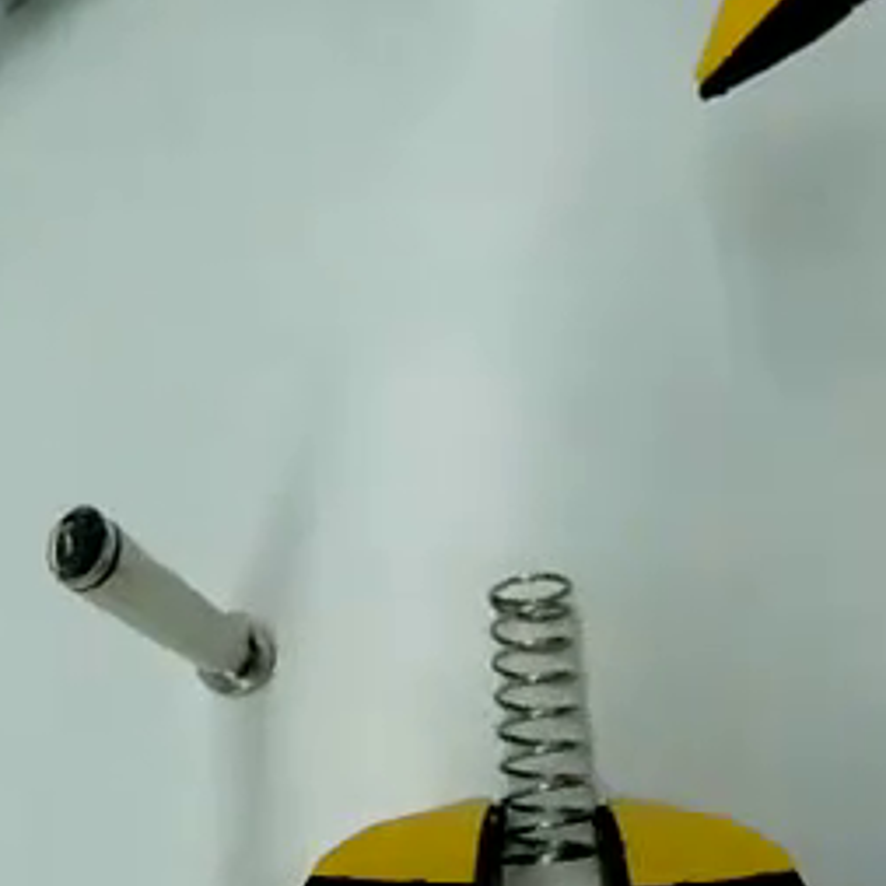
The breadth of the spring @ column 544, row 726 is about 0.016 m.
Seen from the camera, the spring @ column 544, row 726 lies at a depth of 0.133 m.
